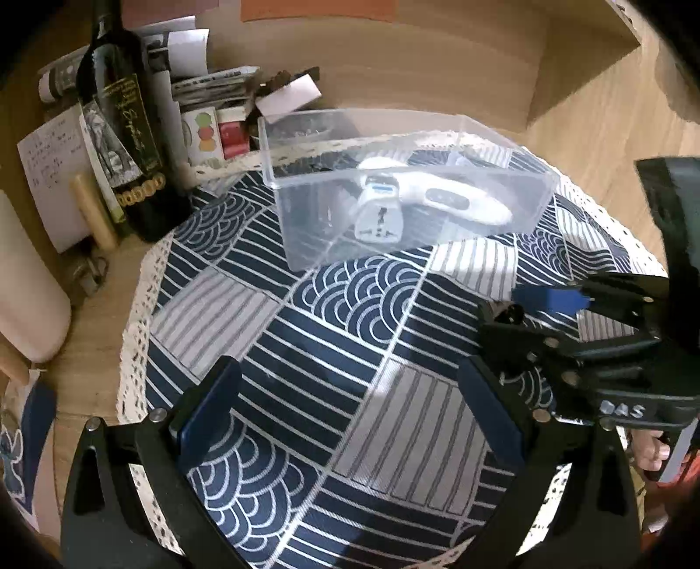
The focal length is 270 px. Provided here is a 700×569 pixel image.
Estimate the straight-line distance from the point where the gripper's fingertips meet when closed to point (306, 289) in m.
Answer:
0.061

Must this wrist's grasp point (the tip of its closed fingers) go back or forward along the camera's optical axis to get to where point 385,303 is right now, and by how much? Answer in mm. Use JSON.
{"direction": "forward", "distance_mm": 41}

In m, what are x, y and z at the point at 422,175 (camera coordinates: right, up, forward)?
(0.044, 0.065, 0.149)

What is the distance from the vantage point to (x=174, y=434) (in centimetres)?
5.7

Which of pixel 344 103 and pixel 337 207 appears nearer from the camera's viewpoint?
pixel 337 207

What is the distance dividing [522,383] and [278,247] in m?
0.195

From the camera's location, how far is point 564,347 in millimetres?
91

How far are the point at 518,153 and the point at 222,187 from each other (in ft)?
1.023

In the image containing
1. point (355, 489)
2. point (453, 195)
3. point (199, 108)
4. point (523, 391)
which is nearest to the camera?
point (355, 489)

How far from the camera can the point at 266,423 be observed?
116 mm

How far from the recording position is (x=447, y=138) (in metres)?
0.305

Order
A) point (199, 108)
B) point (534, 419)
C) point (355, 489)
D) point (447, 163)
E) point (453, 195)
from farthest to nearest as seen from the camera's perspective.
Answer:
1. point (447, 163)
2. point (199, 108)
3. point (453, 195)
4. point (355, 489)
5. point (534, 419)

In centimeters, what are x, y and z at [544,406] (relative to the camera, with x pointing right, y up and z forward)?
(12.2, -7.7, 12.3)

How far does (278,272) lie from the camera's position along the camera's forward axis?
0.182m

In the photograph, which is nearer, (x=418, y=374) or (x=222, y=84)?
(x=418, y=374)

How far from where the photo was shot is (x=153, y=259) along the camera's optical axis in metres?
0.186

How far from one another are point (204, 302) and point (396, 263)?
137 millimetres

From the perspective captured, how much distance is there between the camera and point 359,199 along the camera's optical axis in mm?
152

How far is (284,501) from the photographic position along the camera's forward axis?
3.56 inches

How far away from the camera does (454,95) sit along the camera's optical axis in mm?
341

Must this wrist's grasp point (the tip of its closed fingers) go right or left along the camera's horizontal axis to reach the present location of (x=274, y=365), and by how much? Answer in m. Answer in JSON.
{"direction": "left", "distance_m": 0.041}

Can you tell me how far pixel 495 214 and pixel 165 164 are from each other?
0.294 metres

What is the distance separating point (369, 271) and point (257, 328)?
0.084 meters

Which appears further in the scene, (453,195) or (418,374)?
(453,195)

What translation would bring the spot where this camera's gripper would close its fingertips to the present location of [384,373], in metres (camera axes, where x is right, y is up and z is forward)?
(0.019, -0.014, 0.011)

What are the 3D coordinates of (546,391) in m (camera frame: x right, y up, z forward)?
(0.127, -0.070, 0.130)

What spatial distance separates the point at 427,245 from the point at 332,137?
0.560 feet
